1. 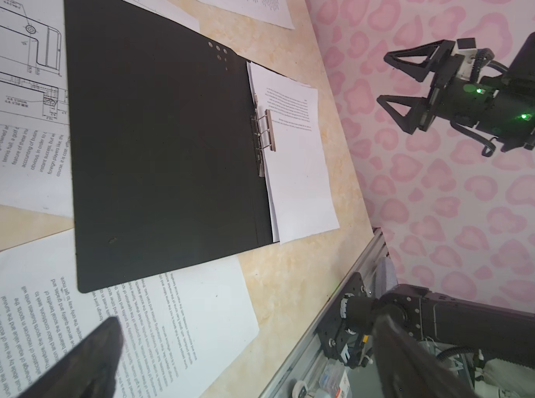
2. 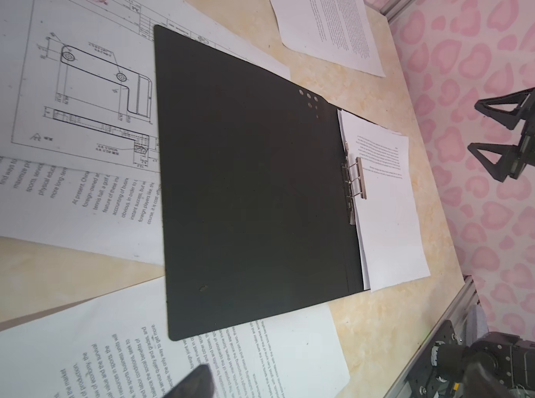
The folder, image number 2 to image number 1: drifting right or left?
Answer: left
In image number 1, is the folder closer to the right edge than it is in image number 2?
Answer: no
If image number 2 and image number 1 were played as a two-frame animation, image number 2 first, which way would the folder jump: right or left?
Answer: left
